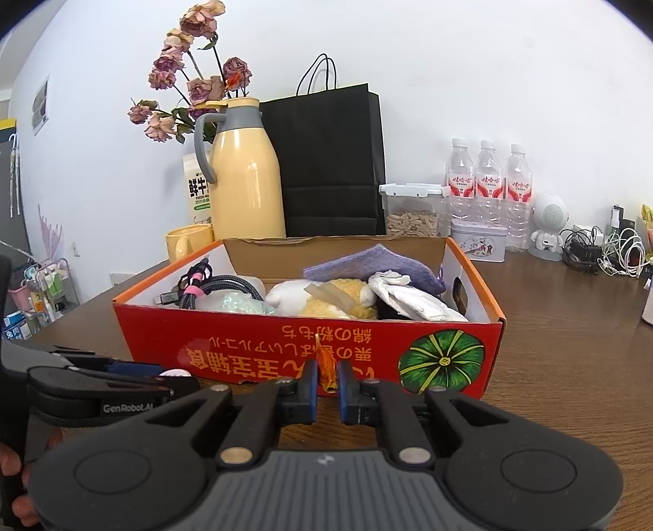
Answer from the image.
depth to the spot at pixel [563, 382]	7.9 inches
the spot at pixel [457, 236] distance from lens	19.8 inches
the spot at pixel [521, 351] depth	9.9 inches
